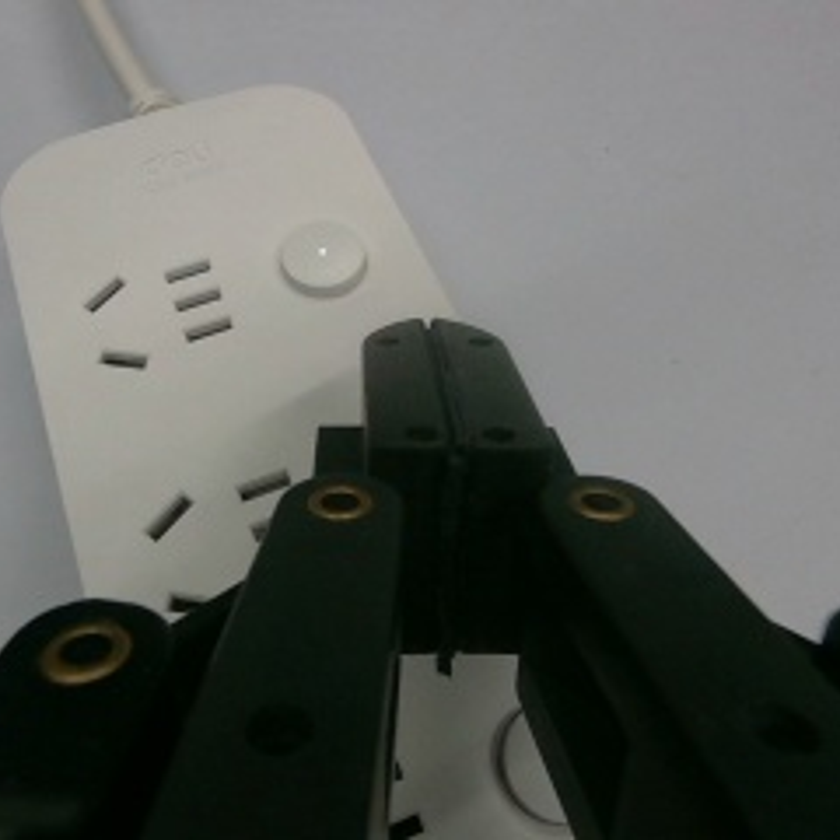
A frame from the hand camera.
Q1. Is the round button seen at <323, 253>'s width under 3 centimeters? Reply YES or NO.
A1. YES

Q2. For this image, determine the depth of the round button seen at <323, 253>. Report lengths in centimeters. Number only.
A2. 12.8

